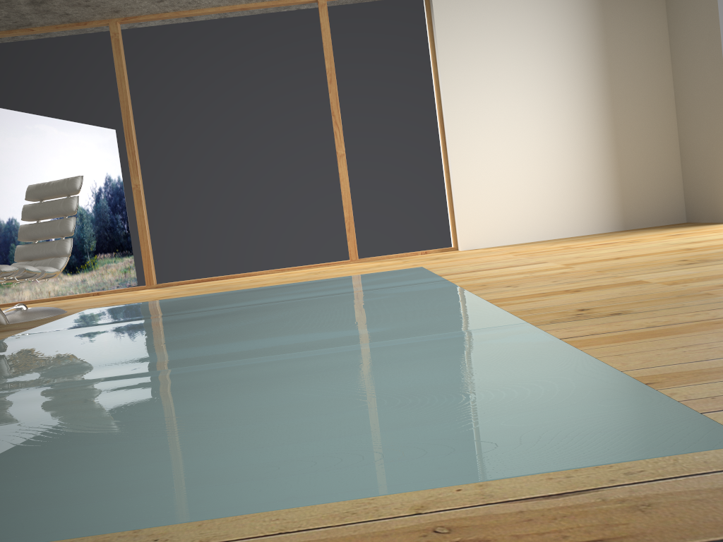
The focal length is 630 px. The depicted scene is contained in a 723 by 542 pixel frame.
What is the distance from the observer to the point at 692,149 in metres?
5.53

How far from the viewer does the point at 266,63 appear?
5.69m

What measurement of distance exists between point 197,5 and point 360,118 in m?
1.74

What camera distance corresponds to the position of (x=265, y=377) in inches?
67.8

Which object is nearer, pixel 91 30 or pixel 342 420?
pixel 342 420

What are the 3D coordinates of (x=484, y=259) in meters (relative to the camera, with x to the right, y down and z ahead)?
(0.89, 0.05, 4.54)

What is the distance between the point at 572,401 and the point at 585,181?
192 inches

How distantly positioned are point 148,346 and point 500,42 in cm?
439

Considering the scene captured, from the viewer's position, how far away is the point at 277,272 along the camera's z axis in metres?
5.77

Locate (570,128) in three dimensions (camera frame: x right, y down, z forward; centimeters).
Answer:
(189, -113, 568)

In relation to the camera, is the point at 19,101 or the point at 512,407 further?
the point at 19,101

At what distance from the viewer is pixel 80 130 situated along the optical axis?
566cm

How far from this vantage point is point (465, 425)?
115 centimetres

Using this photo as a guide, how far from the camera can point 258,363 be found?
191 centimetres

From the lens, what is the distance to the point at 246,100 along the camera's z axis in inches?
225

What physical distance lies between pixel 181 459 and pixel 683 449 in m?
0.85

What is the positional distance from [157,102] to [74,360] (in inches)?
150

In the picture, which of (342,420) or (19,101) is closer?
(342,420)

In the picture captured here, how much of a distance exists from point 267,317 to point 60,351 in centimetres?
88

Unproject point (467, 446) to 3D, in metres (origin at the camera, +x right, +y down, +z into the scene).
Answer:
(0.18, 0.33, 1.05)

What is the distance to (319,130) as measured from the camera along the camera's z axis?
574 centimetres
